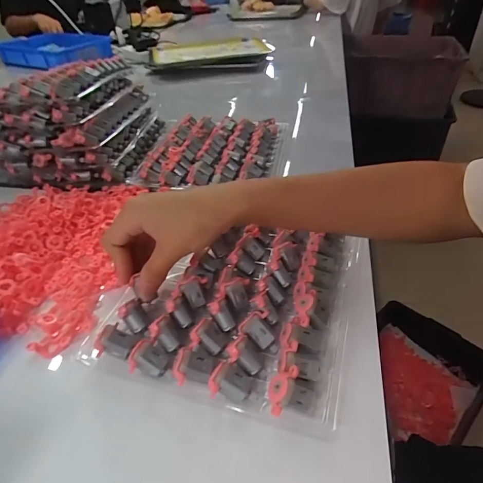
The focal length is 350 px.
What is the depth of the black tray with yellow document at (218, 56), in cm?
101.6
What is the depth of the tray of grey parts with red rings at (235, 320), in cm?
32.3
